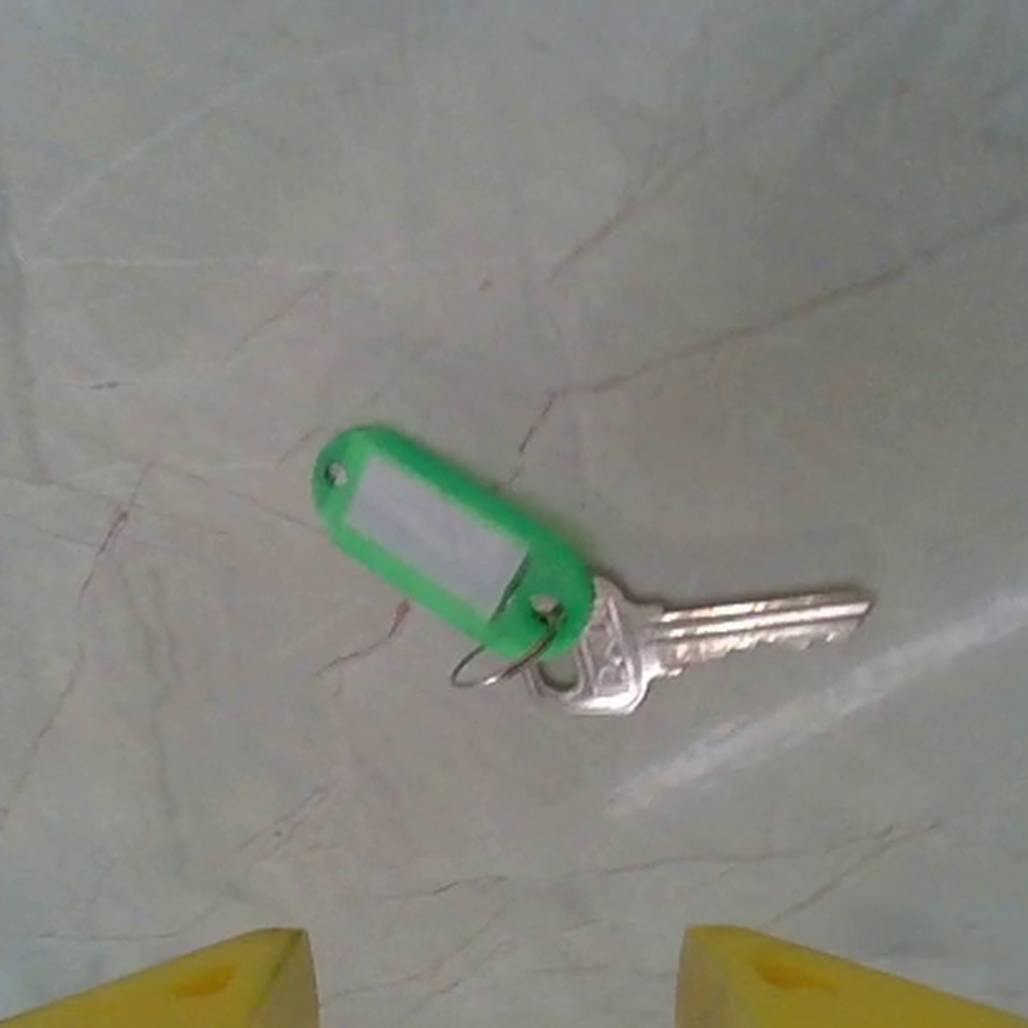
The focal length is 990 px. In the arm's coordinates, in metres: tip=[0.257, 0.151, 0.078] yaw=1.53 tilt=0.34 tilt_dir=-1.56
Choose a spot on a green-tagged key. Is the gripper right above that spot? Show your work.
Green-tagged key: pixel (452, 537)
Going straight down, the gripper lands at: (640, 640)
Gap right in the image ≈ -0.029 m
Gap up in the image ≈ 0.015 m
Image right, in the arm's axes = (cos(yaw), sin(yaw)) = (cos(1.53), sin(1.53)) = (0.041, 0.999)
Image up, in the arm's axes = (-sin(yaw), cos(yaw)) = (-0.999, 0.041)
Move = gap right · image right + gap up · image up = -0.029 · (0.041, 0.999) + 0.015 · (-0.999, 0.041) = (-0.016, -0.028) m
Goal = tip + move = (0.257, 0.151) + (-0.016, -0.028) = (0.241, 0.123) m
Distance to move = √((-0.016)² + (-0.028)²) = 0.032 m
Lined up (within 0.02 m)? 0.032 ≥ 0.02, so no
